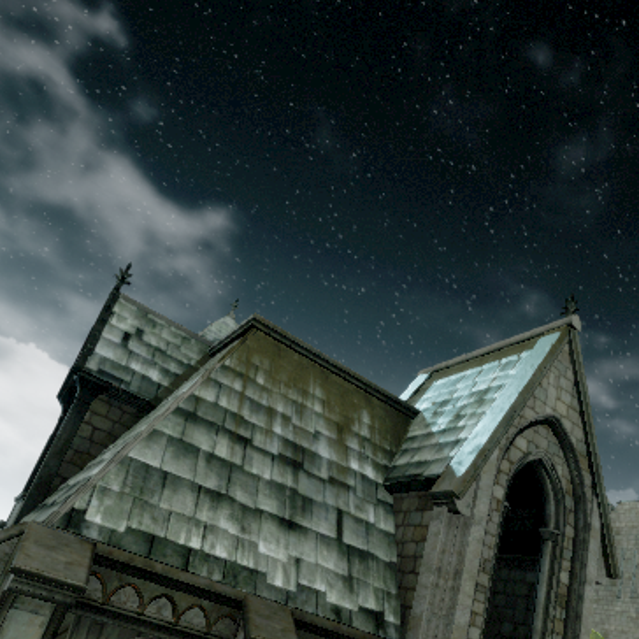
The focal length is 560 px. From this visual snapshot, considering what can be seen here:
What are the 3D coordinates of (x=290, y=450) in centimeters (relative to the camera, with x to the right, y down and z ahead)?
(-61, 281, 1144)

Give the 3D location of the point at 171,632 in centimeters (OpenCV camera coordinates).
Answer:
(-227, 481, 795)

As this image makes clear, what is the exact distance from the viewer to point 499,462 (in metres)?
11.3

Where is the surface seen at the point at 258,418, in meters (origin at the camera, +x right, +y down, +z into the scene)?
(-1.26, 2.14, 11.50)

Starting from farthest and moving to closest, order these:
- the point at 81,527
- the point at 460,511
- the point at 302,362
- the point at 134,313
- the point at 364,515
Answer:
the point at 134,313 > the point at 302,362 > the point at 364,515 > the point at 460,511 > the point at 81,527

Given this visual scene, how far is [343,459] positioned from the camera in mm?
12279

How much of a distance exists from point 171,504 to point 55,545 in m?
2.07

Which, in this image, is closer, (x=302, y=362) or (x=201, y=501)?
(x=201, y=501)

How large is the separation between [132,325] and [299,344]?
432 cm

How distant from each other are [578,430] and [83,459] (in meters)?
11.4

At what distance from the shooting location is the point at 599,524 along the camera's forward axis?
1236 cm

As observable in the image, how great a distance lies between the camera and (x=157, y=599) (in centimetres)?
786

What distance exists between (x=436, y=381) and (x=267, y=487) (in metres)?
7.83

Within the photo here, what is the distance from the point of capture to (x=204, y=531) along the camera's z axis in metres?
8.94

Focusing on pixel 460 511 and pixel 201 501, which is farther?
pixel 460 511

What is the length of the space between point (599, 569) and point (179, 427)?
9.93 metres

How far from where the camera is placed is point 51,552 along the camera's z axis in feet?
22.9

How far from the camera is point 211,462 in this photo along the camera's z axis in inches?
393

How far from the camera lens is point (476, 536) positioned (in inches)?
404

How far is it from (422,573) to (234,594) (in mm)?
3819

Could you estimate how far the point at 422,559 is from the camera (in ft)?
34.8

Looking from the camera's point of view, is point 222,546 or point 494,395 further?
point 494,395

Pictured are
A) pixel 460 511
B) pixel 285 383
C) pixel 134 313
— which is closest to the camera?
pixel 460 511
